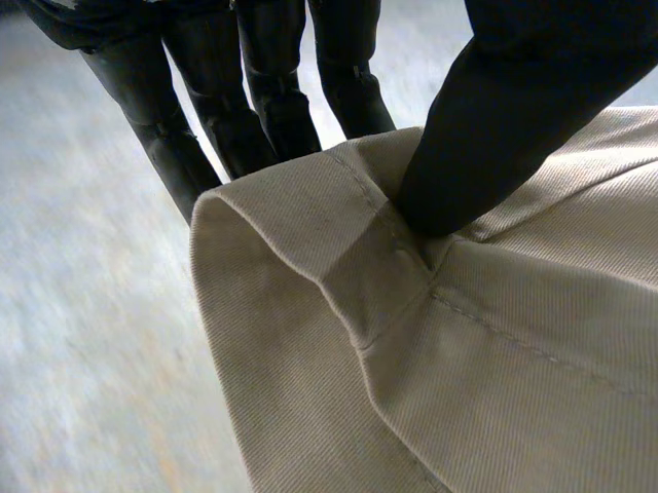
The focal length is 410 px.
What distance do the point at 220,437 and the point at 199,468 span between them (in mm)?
51

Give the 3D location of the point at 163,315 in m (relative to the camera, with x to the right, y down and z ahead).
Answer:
(-0.290, 0.115, 0.702)

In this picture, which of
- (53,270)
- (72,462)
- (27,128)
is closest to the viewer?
(72,462)

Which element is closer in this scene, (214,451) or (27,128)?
(214,451)

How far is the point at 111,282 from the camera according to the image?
723 millimetres

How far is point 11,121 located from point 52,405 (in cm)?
63.8

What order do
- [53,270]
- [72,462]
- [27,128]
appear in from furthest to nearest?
[27,128] > [53,270] > [72,462]

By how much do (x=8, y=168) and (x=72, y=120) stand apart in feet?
0.54

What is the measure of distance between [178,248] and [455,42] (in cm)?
90.7

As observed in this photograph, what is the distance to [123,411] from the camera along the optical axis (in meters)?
0.63

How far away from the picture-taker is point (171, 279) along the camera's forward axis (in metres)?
0.73

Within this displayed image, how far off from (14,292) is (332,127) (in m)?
0.70

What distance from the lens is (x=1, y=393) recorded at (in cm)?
62.9

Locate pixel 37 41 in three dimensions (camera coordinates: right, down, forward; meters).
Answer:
(-0.728, -0.520, 0.996)

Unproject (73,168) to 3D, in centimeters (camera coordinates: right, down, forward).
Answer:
(-53.1, -16.8, 82.9)

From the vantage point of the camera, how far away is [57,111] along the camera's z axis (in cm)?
89.8

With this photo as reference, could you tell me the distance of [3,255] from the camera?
0.73m

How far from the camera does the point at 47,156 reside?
0.84 m

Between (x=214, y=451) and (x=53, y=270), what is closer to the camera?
(x=214, y=451)

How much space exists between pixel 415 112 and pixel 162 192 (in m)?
0.61

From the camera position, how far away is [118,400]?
0.64 m

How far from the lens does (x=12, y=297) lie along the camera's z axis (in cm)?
69.9
